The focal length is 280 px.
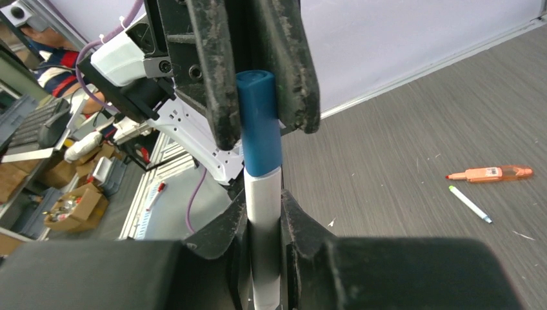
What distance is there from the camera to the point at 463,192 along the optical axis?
18.73 inches

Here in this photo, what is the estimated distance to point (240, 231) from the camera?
0.088 meters

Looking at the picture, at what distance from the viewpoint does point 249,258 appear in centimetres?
10.8

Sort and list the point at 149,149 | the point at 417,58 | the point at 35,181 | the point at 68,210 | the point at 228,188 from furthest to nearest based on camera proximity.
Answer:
the point at 35,181, the point at 68,210, the point at 149,149, the point at 417,58, the point at 228,188

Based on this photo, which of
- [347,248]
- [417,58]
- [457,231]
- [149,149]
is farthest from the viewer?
[149,149]

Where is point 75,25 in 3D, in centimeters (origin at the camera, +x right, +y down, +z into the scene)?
(-47.0, -32.1, 66.7)

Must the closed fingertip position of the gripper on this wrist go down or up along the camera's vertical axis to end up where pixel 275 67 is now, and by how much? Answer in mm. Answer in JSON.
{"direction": "up", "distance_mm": 41}

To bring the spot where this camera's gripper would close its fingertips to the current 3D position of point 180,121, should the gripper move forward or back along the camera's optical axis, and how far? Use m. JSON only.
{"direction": "forward", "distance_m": 0.343}

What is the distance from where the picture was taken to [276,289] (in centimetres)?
11.6

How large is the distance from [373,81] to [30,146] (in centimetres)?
92.2

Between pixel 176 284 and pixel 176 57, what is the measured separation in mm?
108

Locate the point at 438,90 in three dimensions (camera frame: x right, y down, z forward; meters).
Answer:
(0.391, -0.158, 0.640)

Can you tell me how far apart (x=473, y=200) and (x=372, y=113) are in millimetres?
313

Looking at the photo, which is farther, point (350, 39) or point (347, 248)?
point (350, 39)

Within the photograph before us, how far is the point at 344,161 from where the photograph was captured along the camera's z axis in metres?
0.649

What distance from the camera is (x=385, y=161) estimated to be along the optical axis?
1.949ft

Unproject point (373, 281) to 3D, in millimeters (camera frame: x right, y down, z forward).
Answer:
(12, 14, 31)

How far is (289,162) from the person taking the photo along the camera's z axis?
0.738m

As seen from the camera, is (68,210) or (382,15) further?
(68,210)

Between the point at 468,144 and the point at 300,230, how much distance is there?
1.870 ft

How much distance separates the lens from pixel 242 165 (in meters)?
0.573

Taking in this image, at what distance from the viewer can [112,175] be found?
3005 mm

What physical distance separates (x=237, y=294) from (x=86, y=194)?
3.177 m

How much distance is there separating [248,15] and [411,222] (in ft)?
1.659

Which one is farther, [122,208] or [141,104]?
[122,208]

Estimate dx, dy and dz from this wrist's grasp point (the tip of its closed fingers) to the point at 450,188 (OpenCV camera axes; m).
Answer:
(0.320, 0.034, 0.336)

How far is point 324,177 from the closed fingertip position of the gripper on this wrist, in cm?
51.7
